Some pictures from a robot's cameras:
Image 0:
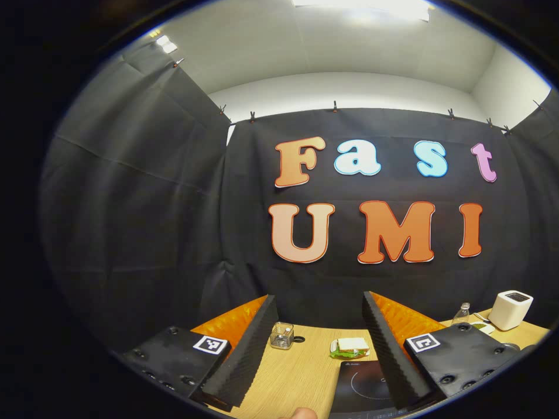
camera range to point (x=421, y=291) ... 58.6 centimetres
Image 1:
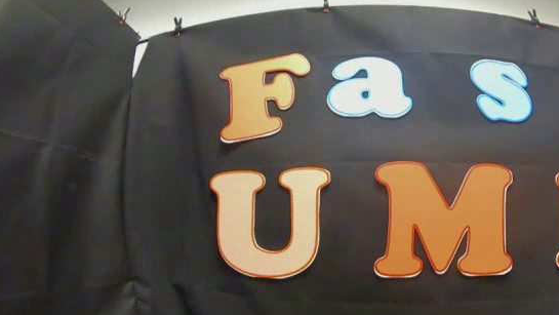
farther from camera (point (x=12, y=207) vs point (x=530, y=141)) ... point (x=530, y=141)
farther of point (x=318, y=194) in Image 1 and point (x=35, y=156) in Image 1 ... point (x=318, y=194) in Image 1
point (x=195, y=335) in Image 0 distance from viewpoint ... 7.2 centimetres
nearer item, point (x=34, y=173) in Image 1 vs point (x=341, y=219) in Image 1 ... point (x=34, y=173) in Image 1
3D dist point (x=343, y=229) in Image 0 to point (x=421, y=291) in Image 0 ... 51.2 centimetres
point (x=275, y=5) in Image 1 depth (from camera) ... 135.6 centimetres
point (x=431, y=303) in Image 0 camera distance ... 54.9 centimetres
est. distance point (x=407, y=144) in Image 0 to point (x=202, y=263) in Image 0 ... 121.6 centimetres
